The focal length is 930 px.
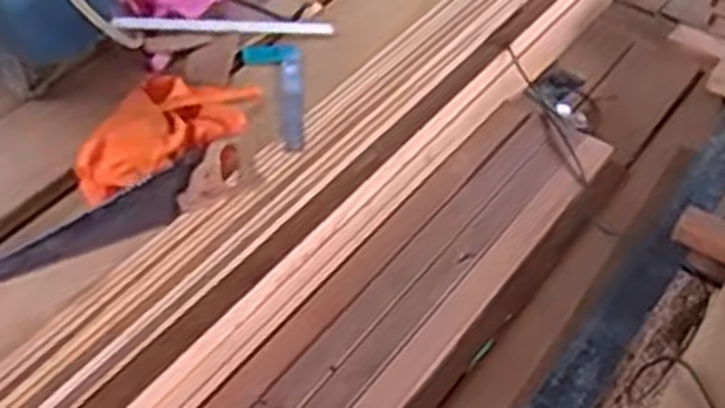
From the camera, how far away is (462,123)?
2.13 metres

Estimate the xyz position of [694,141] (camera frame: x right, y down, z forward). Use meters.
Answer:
(0.800, -0.152, 2.177)

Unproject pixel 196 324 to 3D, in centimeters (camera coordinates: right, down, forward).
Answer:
(-28.9, 21.3, 169.1)

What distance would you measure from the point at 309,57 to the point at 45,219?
60.7 cm

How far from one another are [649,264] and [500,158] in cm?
47.3

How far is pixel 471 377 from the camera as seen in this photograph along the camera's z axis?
1.76 m

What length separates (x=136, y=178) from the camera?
160.9 cm

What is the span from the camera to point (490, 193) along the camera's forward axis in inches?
80.63

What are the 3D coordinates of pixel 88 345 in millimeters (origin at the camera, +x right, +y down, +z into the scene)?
(-428, 225, 1537)

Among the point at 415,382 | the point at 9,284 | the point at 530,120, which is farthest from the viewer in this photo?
the point at 530,120

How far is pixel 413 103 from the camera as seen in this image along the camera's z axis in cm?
205.1

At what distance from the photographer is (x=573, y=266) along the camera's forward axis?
1945mm

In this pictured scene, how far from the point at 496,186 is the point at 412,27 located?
0.39 meters

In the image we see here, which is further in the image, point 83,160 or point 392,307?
point 392,307

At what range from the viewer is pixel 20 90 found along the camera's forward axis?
71.64 inches

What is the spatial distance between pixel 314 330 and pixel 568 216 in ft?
2.07

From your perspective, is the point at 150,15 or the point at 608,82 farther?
the point at 608,82

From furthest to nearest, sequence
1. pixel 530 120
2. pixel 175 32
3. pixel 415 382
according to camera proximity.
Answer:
pixel 530 120 > pixel 175 32 > pixel 415 382

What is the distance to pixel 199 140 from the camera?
164.6 centimetres

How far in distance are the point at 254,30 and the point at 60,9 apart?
14.40 inches

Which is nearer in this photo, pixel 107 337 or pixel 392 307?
pixel 107 337

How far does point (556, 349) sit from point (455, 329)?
7.73 inches

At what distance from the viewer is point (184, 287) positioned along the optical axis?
166.5cm
